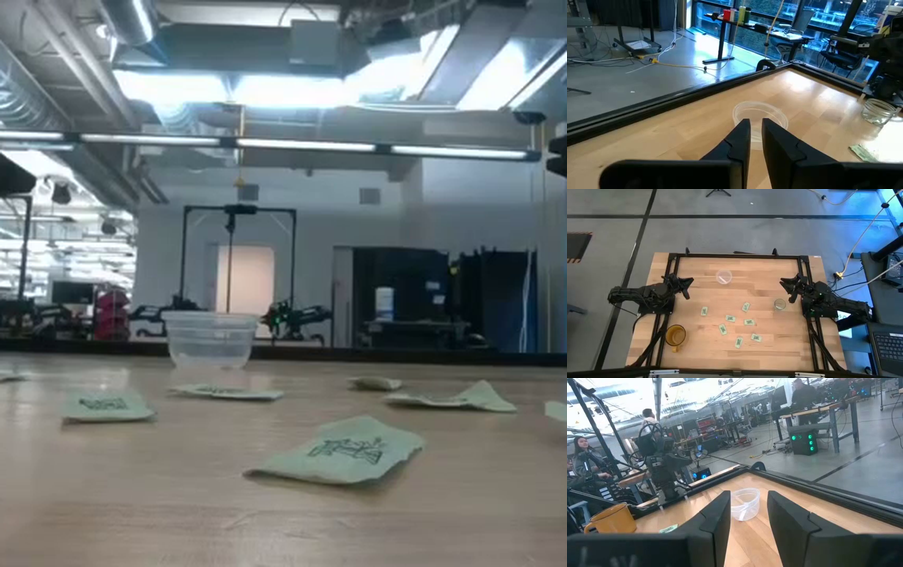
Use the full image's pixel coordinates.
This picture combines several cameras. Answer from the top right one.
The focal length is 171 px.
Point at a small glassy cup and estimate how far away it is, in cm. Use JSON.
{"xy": [879, 111], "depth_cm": 46.5}
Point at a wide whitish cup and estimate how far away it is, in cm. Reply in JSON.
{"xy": [758, 113], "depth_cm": 37.5}
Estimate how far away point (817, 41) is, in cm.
320.0
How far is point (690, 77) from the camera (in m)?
2.512
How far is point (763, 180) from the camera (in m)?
0.268
